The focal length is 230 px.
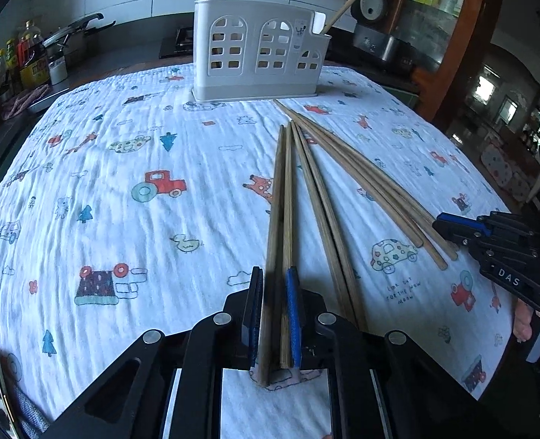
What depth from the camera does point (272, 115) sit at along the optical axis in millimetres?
257

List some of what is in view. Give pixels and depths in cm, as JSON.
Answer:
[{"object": "white utensil holder", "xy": [258, 55], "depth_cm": 23.9}, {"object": "printed cloth", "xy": [124, 206], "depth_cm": 15.0}]

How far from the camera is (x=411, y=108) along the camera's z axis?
0.866 meters

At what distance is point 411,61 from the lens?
2.494ft

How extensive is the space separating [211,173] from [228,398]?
0.160 m

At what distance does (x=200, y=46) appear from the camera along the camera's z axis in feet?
0.681

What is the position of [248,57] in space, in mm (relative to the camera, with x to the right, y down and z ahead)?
(-28, -203, 236)

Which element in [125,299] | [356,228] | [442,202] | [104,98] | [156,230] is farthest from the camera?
[104,98]

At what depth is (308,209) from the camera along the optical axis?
6.82 inches

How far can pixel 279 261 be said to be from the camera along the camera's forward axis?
143 millimetres

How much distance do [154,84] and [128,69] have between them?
0.195 meters

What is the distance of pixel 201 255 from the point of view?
0.138 meters

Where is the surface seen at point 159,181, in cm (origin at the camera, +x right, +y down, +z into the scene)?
(-9.0, -3.0, 17.0)

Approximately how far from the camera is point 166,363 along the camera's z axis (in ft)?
0.189

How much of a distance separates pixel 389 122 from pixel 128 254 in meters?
0.392

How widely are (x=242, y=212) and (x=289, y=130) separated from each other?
12.2 cm

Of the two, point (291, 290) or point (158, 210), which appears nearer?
point (291, 290)

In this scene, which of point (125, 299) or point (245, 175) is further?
point (245, 175)
